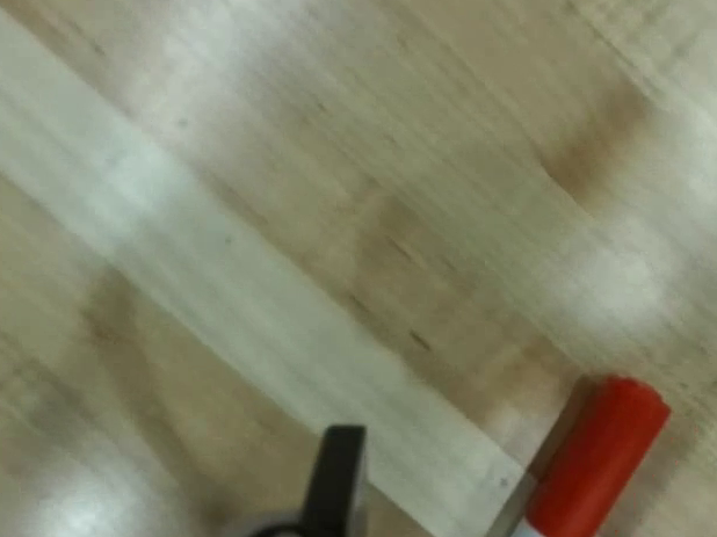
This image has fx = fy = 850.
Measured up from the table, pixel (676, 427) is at 0.0 centimetres.
